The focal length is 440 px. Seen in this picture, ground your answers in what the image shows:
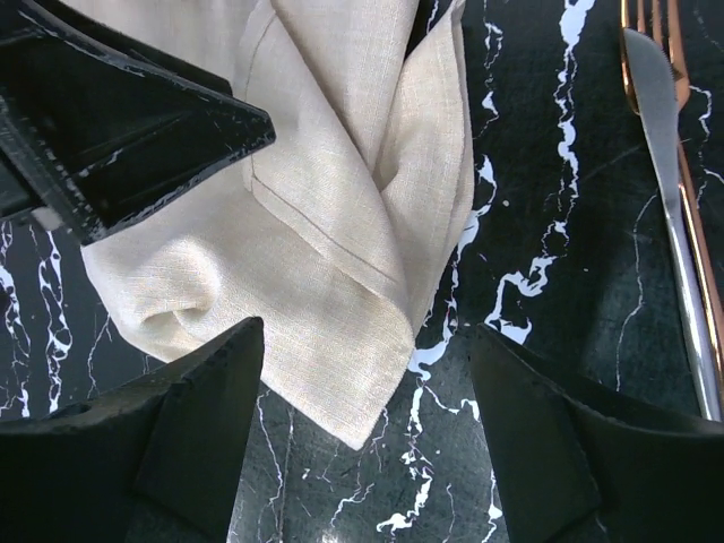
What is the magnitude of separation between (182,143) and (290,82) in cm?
8.2

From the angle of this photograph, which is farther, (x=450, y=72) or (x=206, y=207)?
(x=206, y=207)

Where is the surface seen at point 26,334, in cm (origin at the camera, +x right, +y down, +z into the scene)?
(-27.3, 4.7, 35.2)

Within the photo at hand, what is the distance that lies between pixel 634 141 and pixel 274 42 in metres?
0.18

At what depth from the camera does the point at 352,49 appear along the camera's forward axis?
0.22 metres

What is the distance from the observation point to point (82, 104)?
14.3 centimetres

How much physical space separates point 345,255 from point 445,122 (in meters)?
0.08

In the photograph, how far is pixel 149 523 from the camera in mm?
76

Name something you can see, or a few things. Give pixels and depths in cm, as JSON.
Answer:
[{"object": "utensils", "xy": [663, 147], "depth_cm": 19.2}]

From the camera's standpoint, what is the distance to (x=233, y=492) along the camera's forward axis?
4.78 inches

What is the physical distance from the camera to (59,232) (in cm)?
32.9

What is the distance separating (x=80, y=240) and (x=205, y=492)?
0.338 ft

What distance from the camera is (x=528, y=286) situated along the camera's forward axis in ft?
0.73

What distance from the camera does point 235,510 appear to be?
11.71 inches

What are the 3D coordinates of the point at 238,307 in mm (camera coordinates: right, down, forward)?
(-64, 15, 220)

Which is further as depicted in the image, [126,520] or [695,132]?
[695,132]

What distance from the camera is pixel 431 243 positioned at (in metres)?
0.23

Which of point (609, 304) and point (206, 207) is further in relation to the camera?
point (206, 207)
